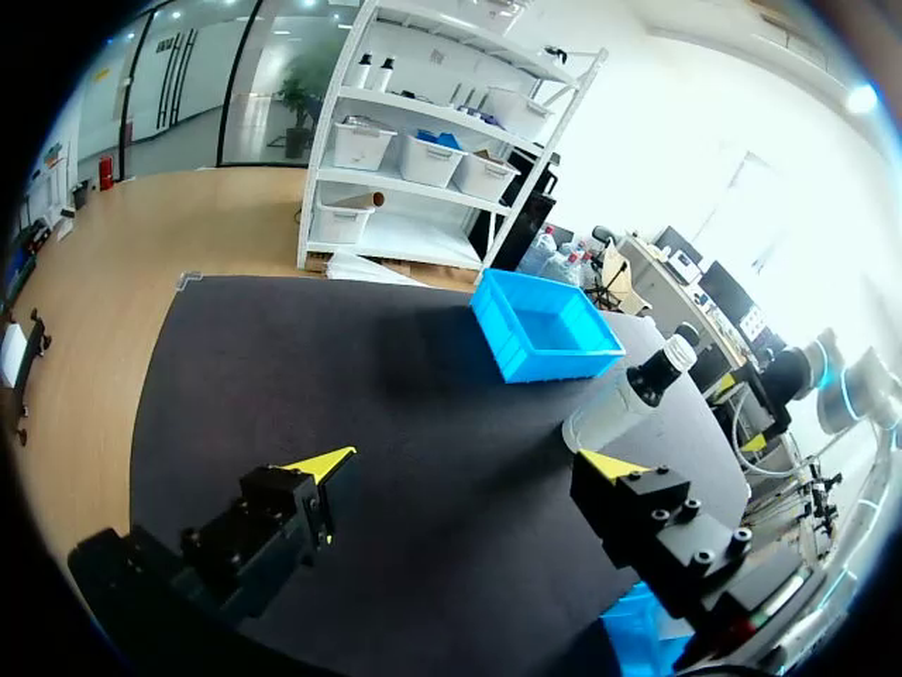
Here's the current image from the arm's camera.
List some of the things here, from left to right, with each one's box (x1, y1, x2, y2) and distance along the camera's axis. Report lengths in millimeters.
1. white metal shelf: [309, 210, 482, 271]; 1595 mm
2. white storage bin: [310, 197, 375, 244]; 1307 mm
3. white metal shelf: [317, 154, 510, 216]; 1197 mm
4. white storage bin: [334, 123, 397, 171]; 1067 mm
5. white metal shelf: [338, 86, 543, 155]; 1032 mm
6. white storage bin: [400, 135, 467, 188]; 1200 mm
7. white storage bin: [454, 154, 520, 202]; 1336 mm
8. blue plastic bin: [471, 269, 624, 384]; 517 mm
9. white storage bin: [485, 87, 554, 141]; 1122 mm
10. clear bottle: [516, 226, 557, 275]; 1906 mm
11. clear bottle: [562, 334, 696, 453]; 286 mm
12. office chair: [586, 243, 653, 315]; 1789 mm
13. white desk: [617, 236, 747, 371]; 2127 mm
14. computer monitor: [654, 226, 703, 265]; 2361 mm

